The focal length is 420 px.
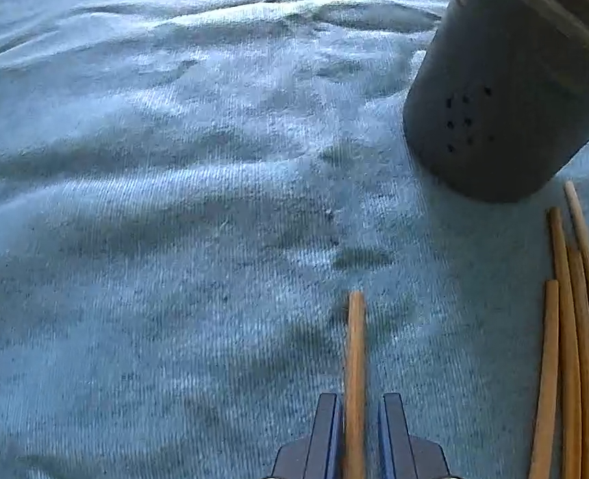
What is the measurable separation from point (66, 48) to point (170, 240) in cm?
15.5

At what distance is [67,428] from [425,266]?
0.139m

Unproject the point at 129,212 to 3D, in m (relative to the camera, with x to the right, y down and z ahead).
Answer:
(-0.063, -0.012, 0.153)

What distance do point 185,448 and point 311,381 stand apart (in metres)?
0.046

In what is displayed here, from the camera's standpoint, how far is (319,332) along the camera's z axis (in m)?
0.136

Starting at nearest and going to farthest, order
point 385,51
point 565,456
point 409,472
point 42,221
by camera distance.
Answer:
point 409,472 < point 565,456 < point 42,221 < point 385,51

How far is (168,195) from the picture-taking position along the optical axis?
0.157 meters

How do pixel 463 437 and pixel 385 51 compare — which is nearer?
pixel 463 437

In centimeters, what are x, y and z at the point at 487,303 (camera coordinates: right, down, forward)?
(7.2, 2.3, 14.4)

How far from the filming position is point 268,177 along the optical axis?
163mm

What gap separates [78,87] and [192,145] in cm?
8.2

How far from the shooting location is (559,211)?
0.164 m

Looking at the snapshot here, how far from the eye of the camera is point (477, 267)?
0.151 meters

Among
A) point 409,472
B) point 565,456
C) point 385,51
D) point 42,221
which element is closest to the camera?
point 409,472

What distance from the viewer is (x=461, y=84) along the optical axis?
0.132 meters

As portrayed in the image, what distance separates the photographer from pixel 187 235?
0.490ft

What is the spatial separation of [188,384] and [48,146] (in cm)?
12.7

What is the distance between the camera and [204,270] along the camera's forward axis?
0.144 m

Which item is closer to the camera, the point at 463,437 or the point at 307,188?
the point at 463,437

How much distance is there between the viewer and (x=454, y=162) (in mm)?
157

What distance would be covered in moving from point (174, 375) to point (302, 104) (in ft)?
0.411

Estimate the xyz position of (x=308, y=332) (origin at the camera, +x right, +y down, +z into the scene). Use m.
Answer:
(0.004, 0.030, 0.136)
